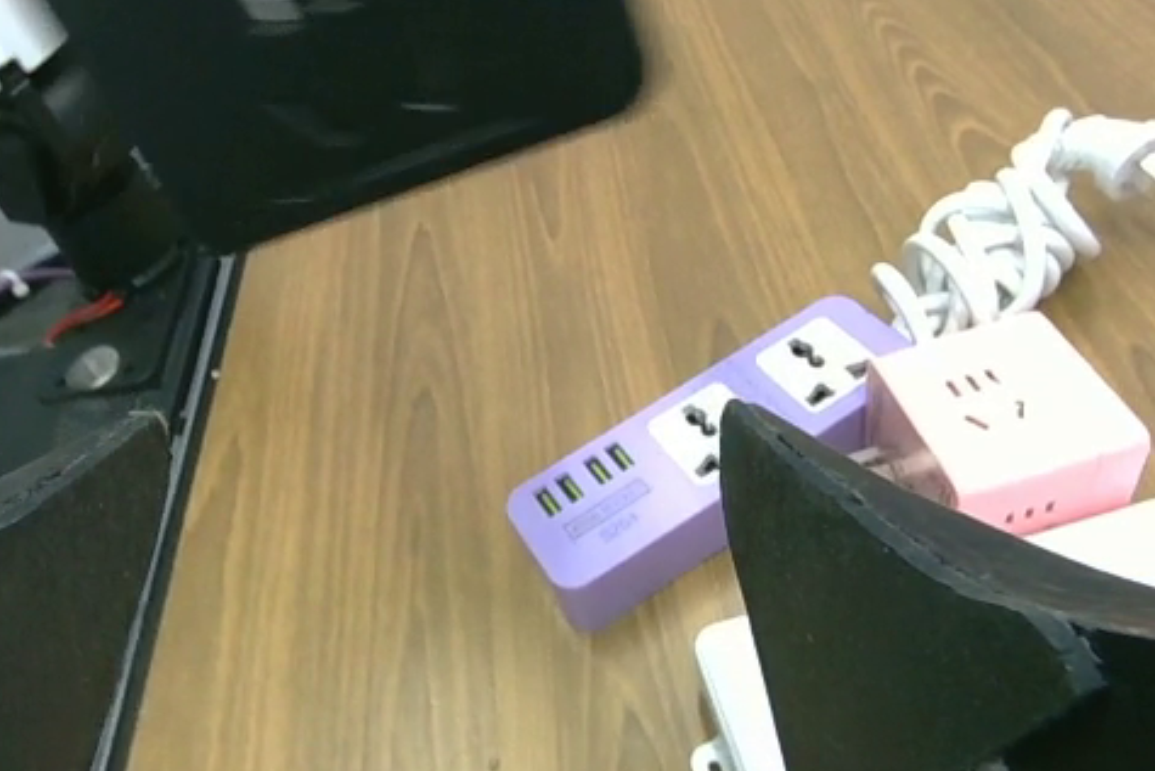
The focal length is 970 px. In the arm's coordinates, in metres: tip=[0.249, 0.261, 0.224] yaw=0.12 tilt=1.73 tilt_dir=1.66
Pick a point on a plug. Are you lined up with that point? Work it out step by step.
Plug: at (995, 421)
Where the gripper would land if lowered straight down: (440, 430)
Offset right in the picture ~ 0.137 m
Offset up in the picture ~ 0.096 m
Picture right, in the arm's axes = (cos(yaw), sin(yaw)) = (cos(0.12), sin(0.12)) = (0.993, 0.120)
Picture up, in the arm's axes = (-sin(yaw), cos(yaw)) = (-0.120, 0.993)
Move = offset right * picture right + offset up * picture up = 0.137 * (0.993, 0.120) + 0.096 * (-0.120, 0.993) = (0.125, 0.112) m
Target = tip + move = (0.249, 0.261) + (0.125, 0.112) = (0.374, 0.373) m
Length of the move = sqrt(0.125**2 + 0.112**2) = 0.168 m
Lined up (within 0.02 m)? 0.168 >= 0.02, so no
